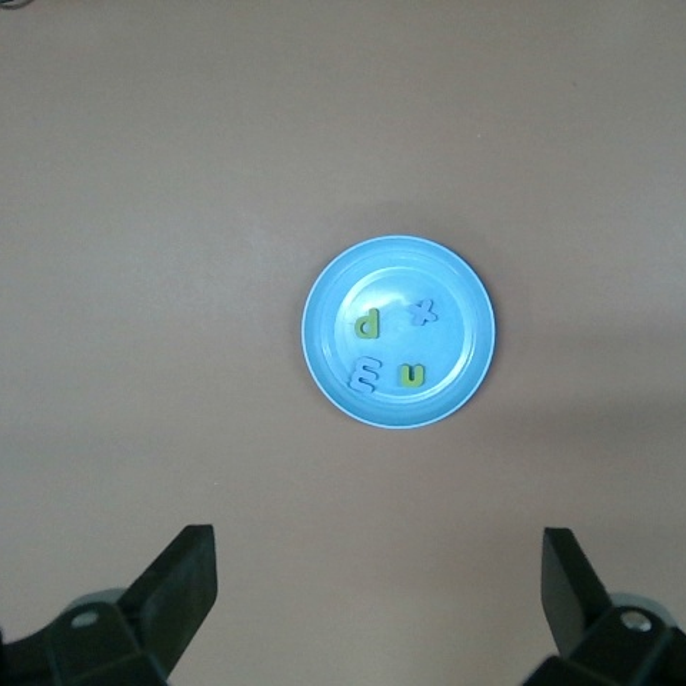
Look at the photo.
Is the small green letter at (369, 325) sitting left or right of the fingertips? I'd say left.
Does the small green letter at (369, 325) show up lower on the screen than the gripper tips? No.
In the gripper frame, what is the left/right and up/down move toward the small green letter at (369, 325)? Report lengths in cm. Go 3.7 centimeters left and 5.0 centimeters up.
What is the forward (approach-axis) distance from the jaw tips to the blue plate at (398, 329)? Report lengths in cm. 43.5 centimeters more.
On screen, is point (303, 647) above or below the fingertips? Point (303, 647) appears below the fingertips in the 2D image.
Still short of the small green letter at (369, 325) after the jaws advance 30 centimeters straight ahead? Yes.
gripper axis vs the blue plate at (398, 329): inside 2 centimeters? No.
